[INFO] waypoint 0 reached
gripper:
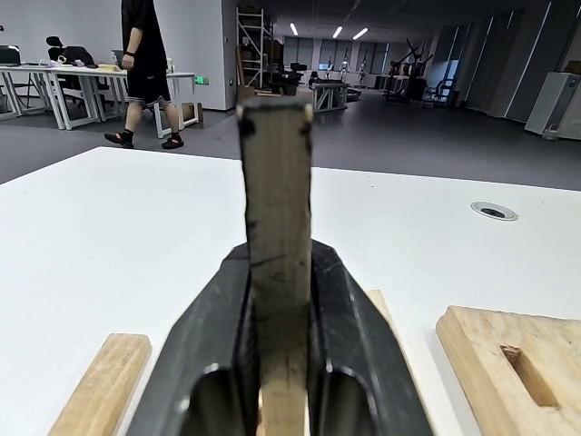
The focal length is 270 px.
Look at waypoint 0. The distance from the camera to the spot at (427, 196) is 43.4 centimetres.
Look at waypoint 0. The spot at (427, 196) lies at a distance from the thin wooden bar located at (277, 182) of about 44.5 centimetres.
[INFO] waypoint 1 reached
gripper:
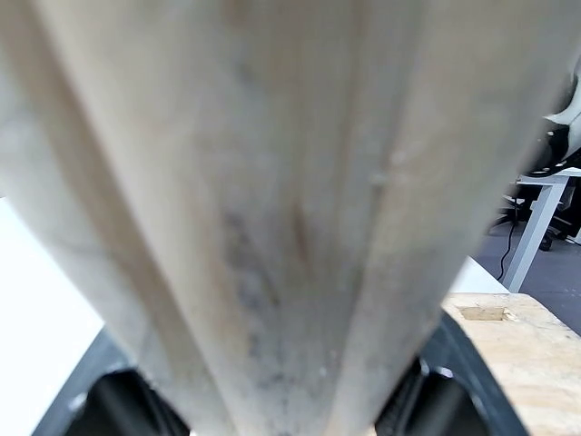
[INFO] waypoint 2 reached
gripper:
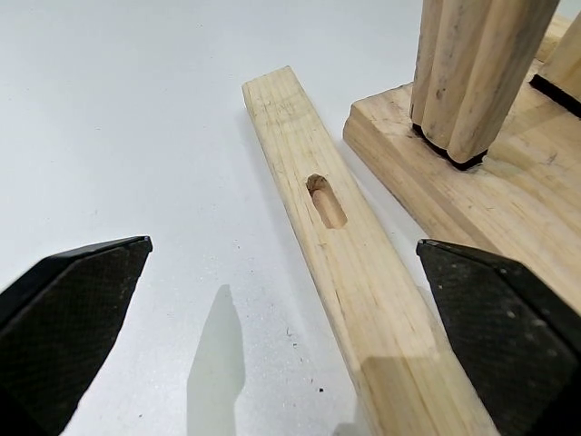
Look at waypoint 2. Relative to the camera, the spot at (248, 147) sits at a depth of 17.8 centimetres.
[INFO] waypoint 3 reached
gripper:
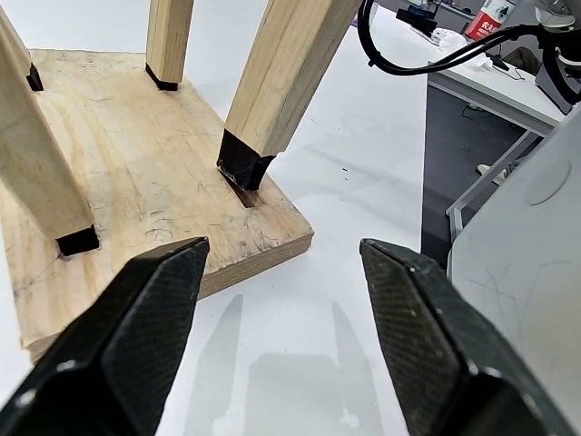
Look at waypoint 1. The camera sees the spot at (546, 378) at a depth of 17.1 centimetres.
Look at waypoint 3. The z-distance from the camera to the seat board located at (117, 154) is 16.3 centimetres.
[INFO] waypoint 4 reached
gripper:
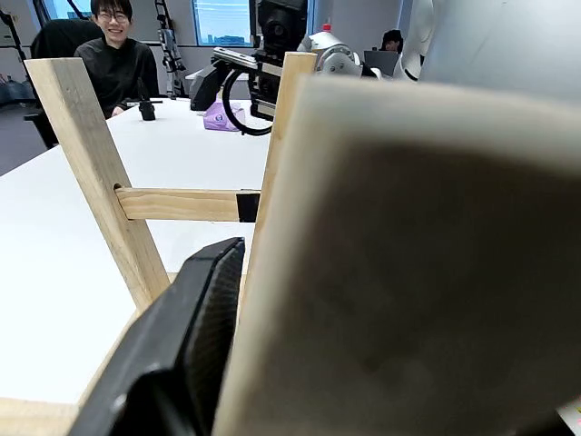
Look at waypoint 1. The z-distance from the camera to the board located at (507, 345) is 19.3 centimetres.
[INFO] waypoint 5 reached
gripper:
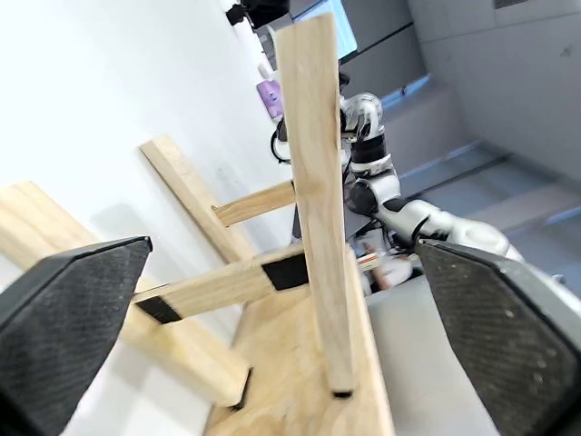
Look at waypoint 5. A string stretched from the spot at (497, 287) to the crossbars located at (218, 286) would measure 15.0 centimetres.
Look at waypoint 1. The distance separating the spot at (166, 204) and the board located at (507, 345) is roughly 24.4 centimetres.
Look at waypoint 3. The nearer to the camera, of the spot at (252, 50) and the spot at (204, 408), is the spot at (204, 408).
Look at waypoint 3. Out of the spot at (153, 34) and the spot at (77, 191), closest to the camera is the spot at (77, 191).
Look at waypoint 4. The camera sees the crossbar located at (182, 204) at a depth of 18.1 centimetres.
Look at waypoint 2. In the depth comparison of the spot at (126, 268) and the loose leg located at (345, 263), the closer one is the spot at (126, 268).
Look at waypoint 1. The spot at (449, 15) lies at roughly 3.3 centimetres from the camera.
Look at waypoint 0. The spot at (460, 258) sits 29.2 centimetres from the camera.
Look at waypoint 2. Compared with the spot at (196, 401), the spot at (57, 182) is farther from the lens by 5.4 centimetres.
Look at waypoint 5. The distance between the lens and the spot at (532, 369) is 5.0 centimetres.
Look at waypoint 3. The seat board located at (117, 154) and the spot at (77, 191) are 6.4 centimetres apart.
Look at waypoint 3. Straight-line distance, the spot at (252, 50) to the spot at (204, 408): 16.5 centimetres.
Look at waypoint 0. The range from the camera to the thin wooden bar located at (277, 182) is 4.9 centimetres.
